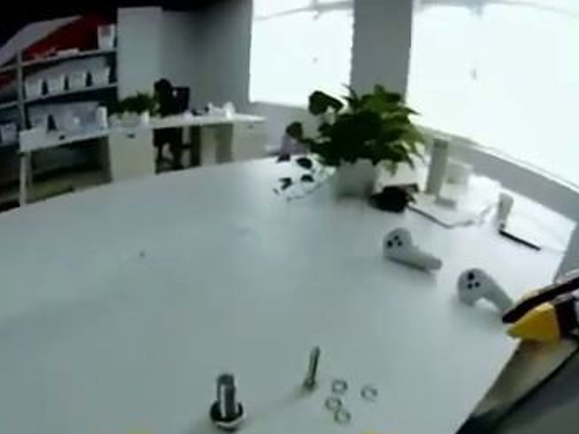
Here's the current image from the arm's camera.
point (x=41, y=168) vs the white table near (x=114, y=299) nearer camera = white table near (x=114, y=299)
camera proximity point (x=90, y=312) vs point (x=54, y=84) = point (x=90, y=312)
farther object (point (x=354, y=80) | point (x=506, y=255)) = point (x=354, y=80)
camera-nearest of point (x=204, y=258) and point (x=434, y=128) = point (x=204, y=258)
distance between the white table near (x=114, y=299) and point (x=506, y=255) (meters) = 0.9
